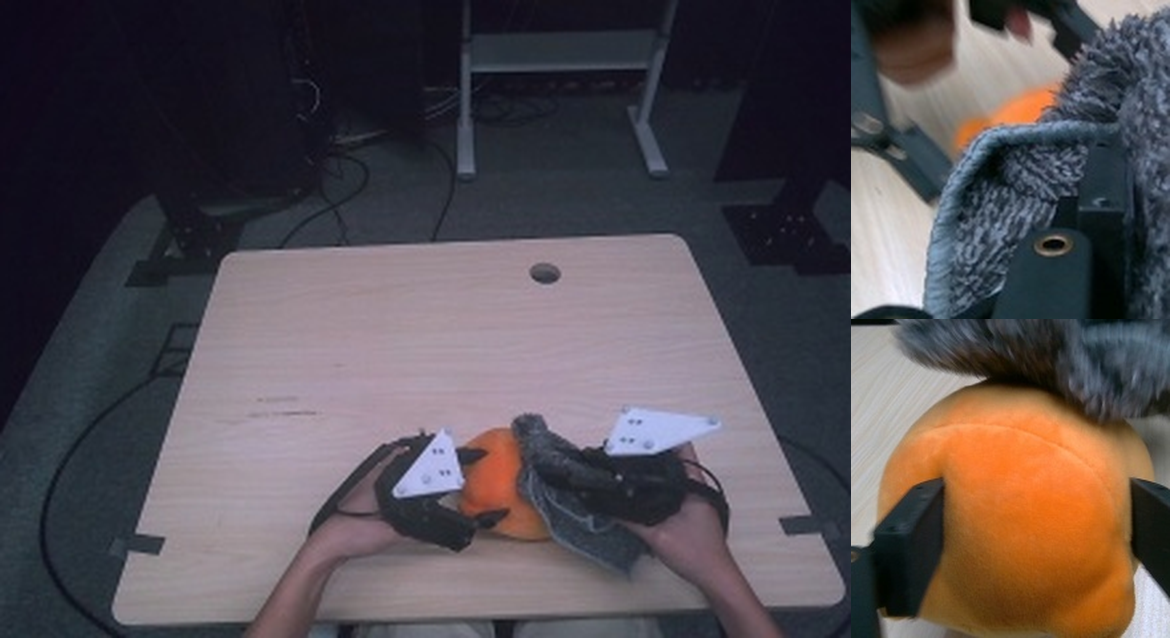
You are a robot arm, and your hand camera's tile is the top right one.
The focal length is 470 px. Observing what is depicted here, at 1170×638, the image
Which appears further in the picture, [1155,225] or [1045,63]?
[1045,63]

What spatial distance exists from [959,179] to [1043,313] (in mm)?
64

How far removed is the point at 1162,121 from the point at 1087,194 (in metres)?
0.021

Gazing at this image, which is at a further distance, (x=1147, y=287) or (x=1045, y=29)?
(x=1045, y=29)

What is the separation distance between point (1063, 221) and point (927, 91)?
27.4 cm

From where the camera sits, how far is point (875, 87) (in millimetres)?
158

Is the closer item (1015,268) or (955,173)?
(1015,268)

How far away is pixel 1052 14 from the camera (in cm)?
17.4

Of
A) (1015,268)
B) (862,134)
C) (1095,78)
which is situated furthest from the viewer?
(862,134)

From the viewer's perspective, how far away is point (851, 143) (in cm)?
15.8

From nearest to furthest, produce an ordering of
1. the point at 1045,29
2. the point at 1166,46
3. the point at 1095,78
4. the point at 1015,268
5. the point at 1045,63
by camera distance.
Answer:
the point at 1015,268 → the point at 1166,46 → the point at 1095,78 → the point at 1045,63 → the point at 1045,29

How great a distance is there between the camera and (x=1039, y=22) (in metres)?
0.376

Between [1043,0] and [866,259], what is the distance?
16.1 cm

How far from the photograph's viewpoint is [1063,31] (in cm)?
17.5

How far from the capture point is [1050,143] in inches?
4.55

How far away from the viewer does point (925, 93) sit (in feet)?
1.123

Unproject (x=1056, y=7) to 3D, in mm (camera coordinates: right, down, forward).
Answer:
(17, -56, 172)

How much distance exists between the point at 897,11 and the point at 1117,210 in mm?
158

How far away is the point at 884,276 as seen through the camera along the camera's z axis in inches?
9.87

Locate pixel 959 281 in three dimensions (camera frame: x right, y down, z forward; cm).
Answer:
(-1.0, 2.6, 10.5)

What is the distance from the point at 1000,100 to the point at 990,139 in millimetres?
205

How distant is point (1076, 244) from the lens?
0.229 feet

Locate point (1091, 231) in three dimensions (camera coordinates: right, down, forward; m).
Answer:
(0.013, 0.011, 0.073)
